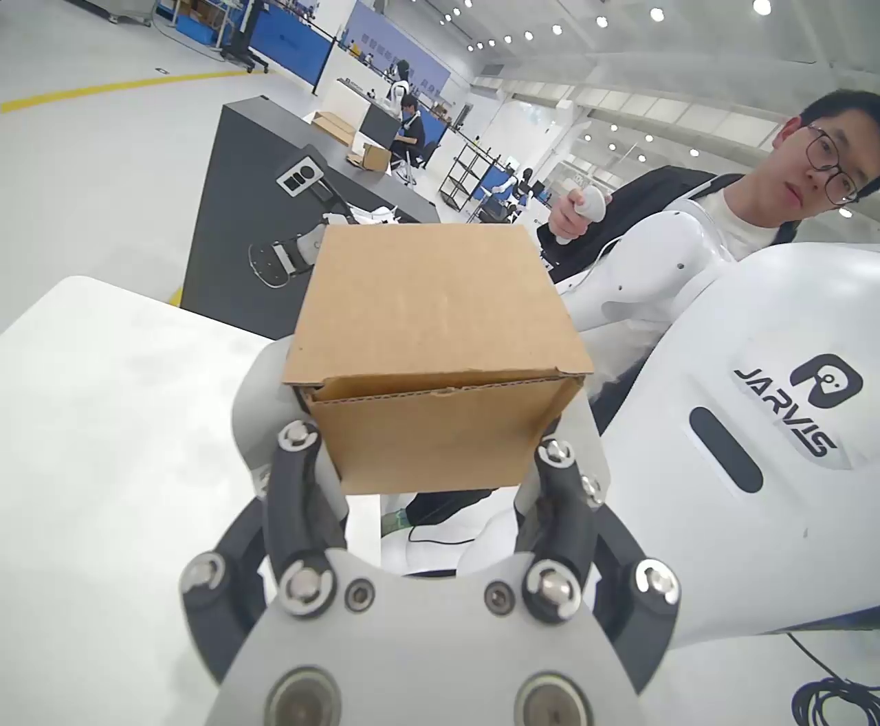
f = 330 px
Thinking about the box near (374, 157), would the small brown corrugated cardboard carton near (435, 356) need to go farther away from the camera or closer to the camera to end up in the same spot? Farther
From what you can see, is the small brown corrugated cardboard carton near (435, 356) narrow enough to fit between fingers opened to 200 mm? (Y/N) Y
On screen, must the box near (374, 157) move down or up to reach the small brown corrugated cardboard carton near (435, 356)? Down
